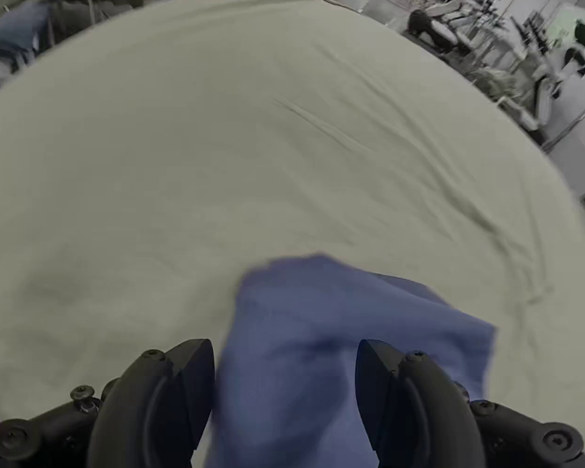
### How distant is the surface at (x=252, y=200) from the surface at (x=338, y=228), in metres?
0.074 metres

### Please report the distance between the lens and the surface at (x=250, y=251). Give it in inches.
7.4 inches

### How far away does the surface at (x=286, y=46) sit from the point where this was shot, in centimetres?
36.5 centimetres

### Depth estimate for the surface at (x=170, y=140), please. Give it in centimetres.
21.7 centimetres

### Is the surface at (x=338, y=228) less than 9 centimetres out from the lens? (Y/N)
N

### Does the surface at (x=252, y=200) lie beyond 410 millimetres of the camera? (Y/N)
N

